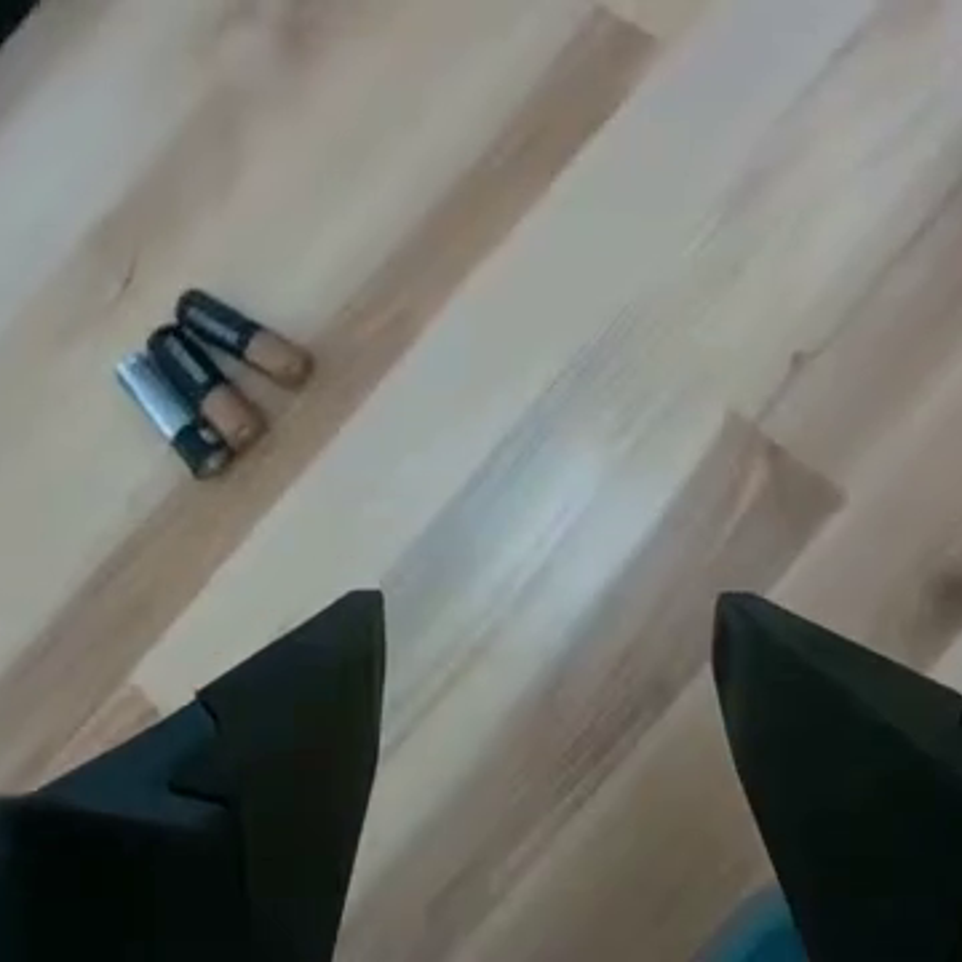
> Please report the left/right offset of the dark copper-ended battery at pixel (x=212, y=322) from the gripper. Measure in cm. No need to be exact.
It's 10 cm to the left.
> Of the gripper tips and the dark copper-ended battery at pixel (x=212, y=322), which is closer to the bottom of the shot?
The gripper tips are nearer the bottom of the shot than the dark copper-ended battery at pixel (x=212, y=322).
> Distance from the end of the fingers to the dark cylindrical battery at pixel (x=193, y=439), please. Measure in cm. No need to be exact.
20 cm from the fingertips.
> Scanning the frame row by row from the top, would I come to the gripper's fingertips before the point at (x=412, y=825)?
Yes.
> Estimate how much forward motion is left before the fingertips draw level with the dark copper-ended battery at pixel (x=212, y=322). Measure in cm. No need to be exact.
About 19 cm.
